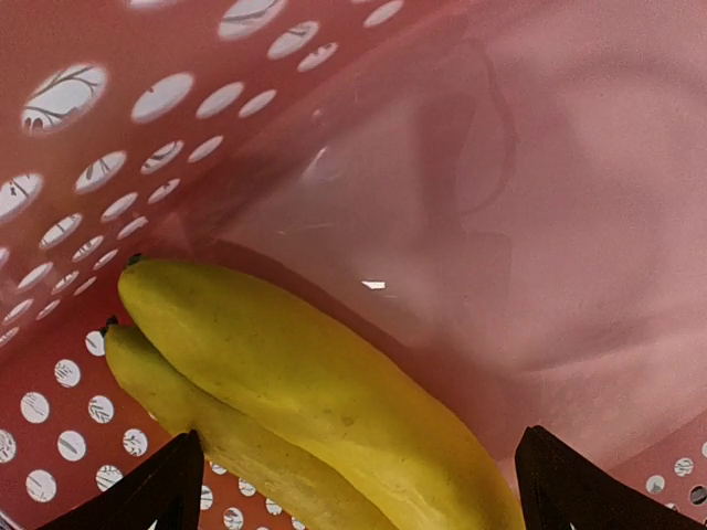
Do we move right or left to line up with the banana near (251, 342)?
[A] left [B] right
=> A
